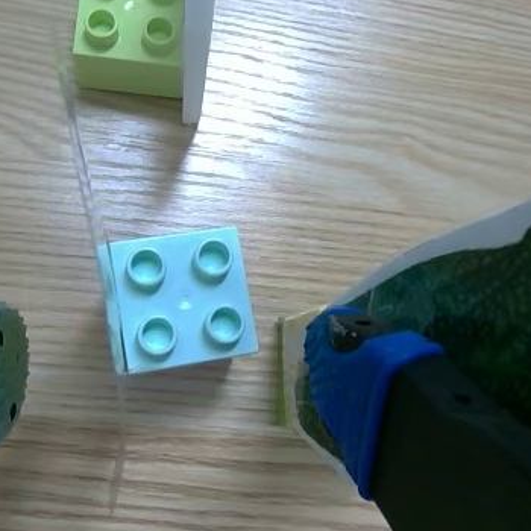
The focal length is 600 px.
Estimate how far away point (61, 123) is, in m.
0.188
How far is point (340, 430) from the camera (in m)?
0.125
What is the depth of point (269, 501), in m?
0.185
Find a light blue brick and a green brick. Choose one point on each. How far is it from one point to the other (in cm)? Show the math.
Light blue brick: at (179, 317), depth ≈ 15.4 cm
Green brick: at (129, 3), depth ≈ 17.2 cm
Gap across the image ≈ 9.3 cm
Depth gap = 17.2 − 15.4 = 1.8 cm
Distance = √(gap across the image² + depth gap²) = √(9.3² + 1.8²) = 9.5 cm
